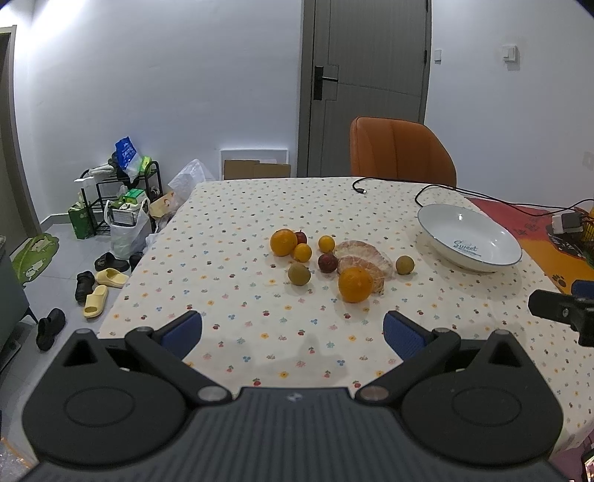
(1) What's the depth of the bench at (230, 230) in this frame in cm? Digits only.
Solution: 45
(2) What's the depth of the fruits at (327, 260) in this frame in cm? Digits only.
Solution: 36
(3) What's the depth of pixel (442, 267) in this frame in cm? Digits only.
Solution: 38
(4) What's the depth of pixel (106, 273) in this frame in cm? Digits only.
Solution: 137
(5) What's the depth of pixel (472, 289) in this frame in cm? Digits only.
Solution: 34
(6) What's the depth of pixel (80, 177) in this frame in cm? Digits only.
Solution: 155
(7) I'd like the distance from the camera to pixel (183, 86). Give it in cm. Digits only.
Solution: 149
(8) In this image, which is closer: pixel (80, 157) or pixel (485, 254)?
Solution: pixel (485, 254)
